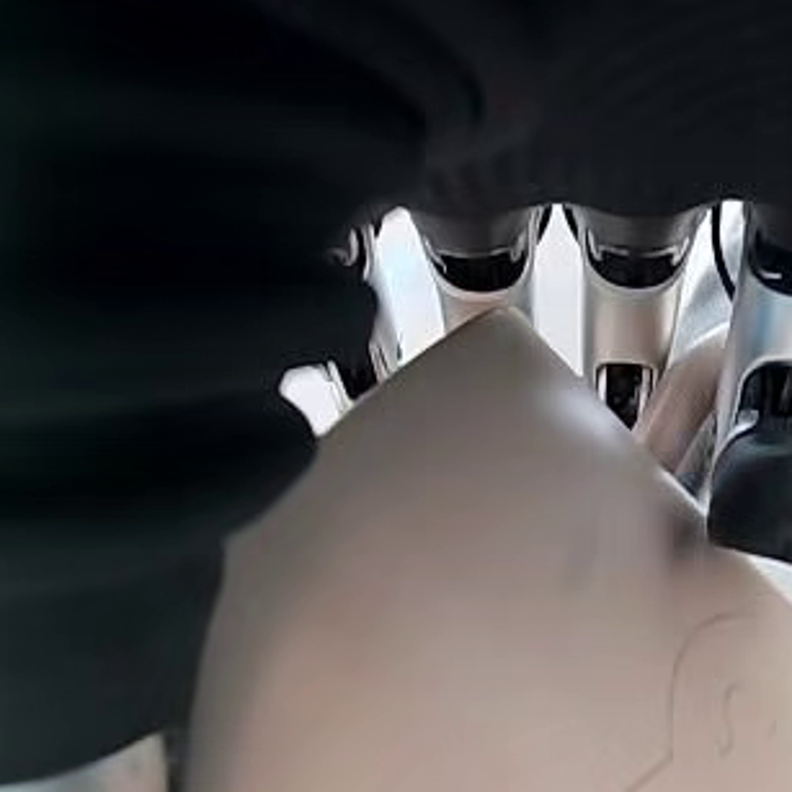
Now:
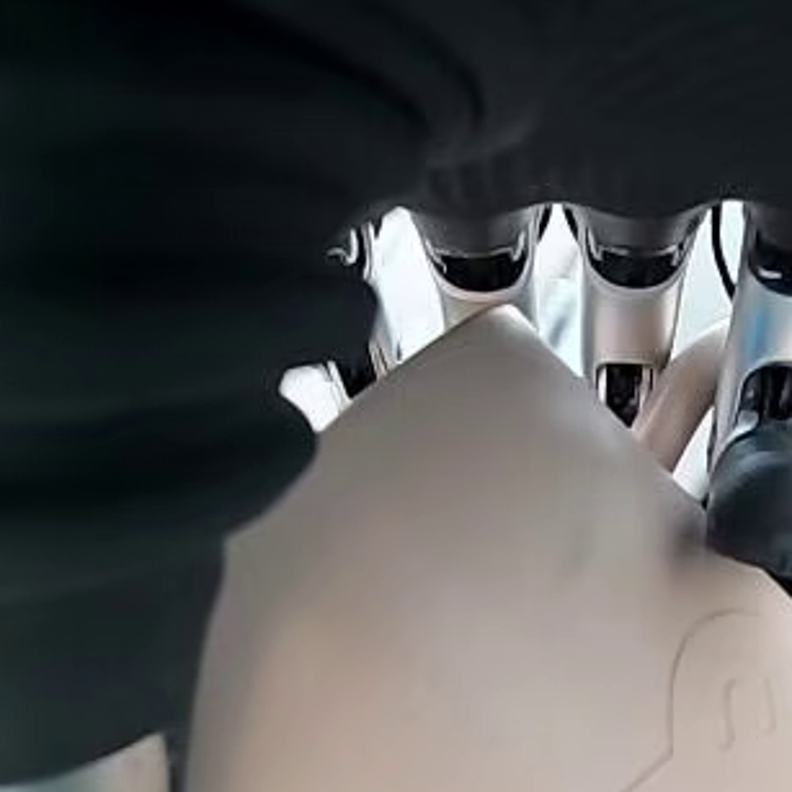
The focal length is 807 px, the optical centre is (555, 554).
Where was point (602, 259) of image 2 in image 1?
on the gripper
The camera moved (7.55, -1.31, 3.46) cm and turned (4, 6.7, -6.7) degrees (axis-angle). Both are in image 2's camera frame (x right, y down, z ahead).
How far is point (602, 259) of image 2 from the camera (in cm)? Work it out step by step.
In image 1: it moves with the camera, so can't triangulate
Depth ≈ 13.4 cm
